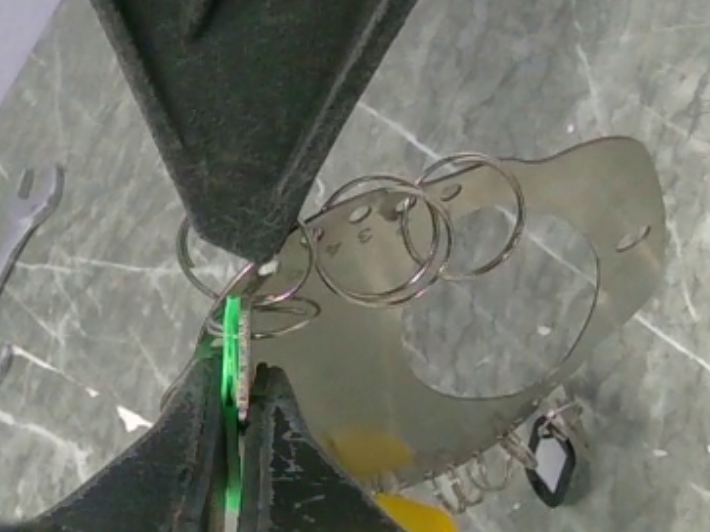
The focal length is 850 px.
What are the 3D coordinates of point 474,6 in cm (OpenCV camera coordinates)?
(6.3, -13.8, 45.9)

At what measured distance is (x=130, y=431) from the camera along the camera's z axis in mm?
453

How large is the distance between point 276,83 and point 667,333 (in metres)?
0.271

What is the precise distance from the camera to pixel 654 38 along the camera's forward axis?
1.318 ft

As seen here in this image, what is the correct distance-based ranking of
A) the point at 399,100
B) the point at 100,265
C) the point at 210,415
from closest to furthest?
the point at 210,415
the point at 399,100
the point at 100,265

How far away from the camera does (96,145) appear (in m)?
0.566

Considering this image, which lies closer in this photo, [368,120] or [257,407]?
[257,407]

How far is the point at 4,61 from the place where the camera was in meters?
0.648

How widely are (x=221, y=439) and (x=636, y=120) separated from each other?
0.328 metres

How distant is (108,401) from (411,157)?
0.215 meters

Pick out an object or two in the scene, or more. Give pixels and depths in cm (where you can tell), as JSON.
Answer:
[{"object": "keys", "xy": [231, 351], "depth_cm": 13.2}, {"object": "keyring", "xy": [599, 206]}]

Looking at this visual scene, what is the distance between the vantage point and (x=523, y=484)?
345mm

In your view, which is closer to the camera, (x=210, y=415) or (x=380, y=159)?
(x=210, y=415)

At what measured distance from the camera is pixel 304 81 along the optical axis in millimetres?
112

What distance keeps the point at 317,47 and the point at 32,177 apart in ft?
1.730

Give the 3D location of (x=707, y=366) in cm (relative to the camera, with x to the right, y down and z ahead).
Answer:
(13.3, 3.8, 33.2)

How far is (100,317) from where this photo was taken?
49.7 centimetres

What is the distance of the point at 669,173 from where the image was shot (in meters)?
0.371
